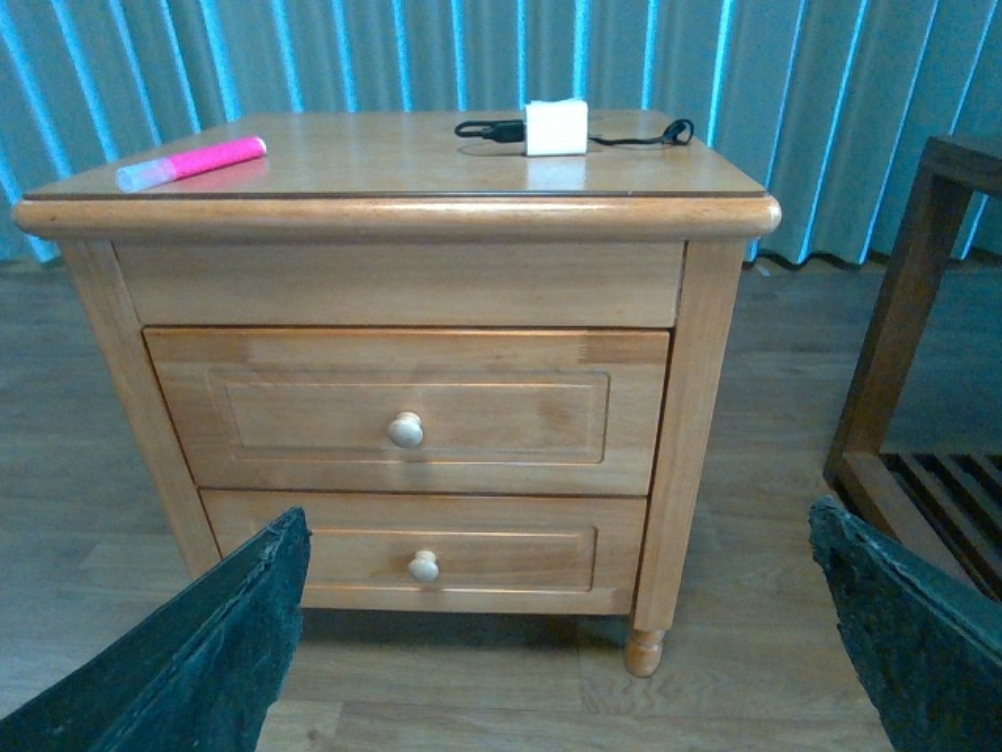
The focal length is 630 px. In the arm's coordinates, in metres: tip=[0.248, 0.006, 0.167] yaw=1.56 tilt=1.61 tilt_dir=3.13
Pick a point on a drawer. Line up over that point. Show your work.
Drawer: at (404, 411)
Spot straight below the gripper: below the image
Offset right in the image: about -0.088 m
Offset up in the image: about 0.324 m
Image right, in the arm's axes = (cos(yaw), sin(yaw)) = (cos(1.56), sin(1.56)) = (0.011, 1.000)
Image up, in the arm's axes = (-sin(yaw), cos(yaw)) = (-1.000, 0.011)
Move = offset right * image right + offset up * image up = -0.088 * (0.011, 1.000) + 0.324 * (-1.000, 0.011) = (-0.325, -0.084) m
Target = tip + move = (0.248, 0.006) + (-0.325, -0.084) = (-0.077, -0.078) m
Distance to move = sqrt((-0.325)^2 + (-0.084)^2) = 0.336 m
Lined up before moving (within 0.02 m)? 0.336 >= 0.02, so no
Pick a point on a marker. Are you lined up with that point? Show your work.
Marker: at (193, 162)
Spot straight below the gripper: below the image
Offset right in the image: about -0.225 m
Offset up in the image: about 0.373 m
Image right, in the arm's axes = (cos(yaw), sin(yaw)) = (cos(1.56), sin(1.56)) = (0.011, 1.000)
Image up, in the arm's axes = (-sin(yaw), cos(yaw)) = (-1.000, 0.011)
Move = offset right * image right + offset up * image up = -0.225 * (0.011, 1.000) + 0.373 * (-1.000, 0.011) = (-0.375, -0.221) m
Target = tip + move = (0.248, 0.006) + (-0.375, -0.221) = (-0.127, -0.215) m
Distance to move = sqrt((-0.375)^2 + (-0.221)^2) = 0.435 m
Lined up (within 0.02 m)? 0.435 >= 0.02, so no
